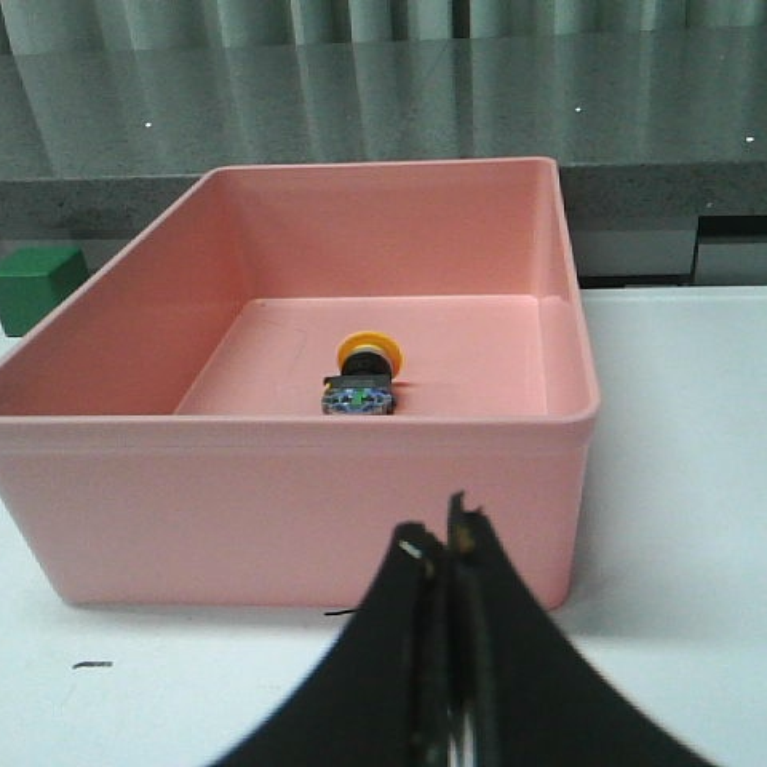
Operator: Report fingertip-to-pink plastic bin at x=267, y=424 range. No need to be exact.
Robot: 0.17 m
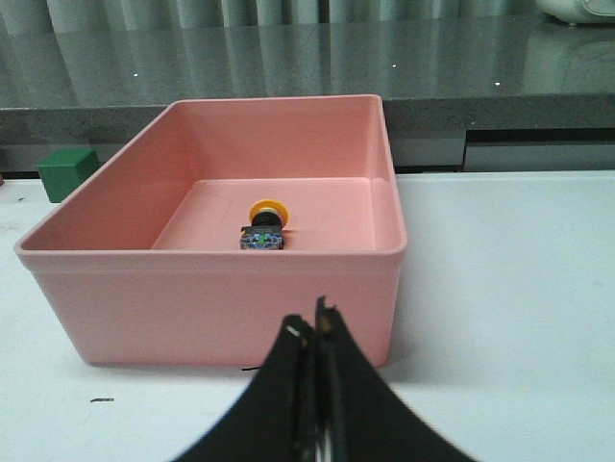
Operator: Report fingertip-to-button at x=264, y=226 range. No need to be exact.
Robot: 0.32 m
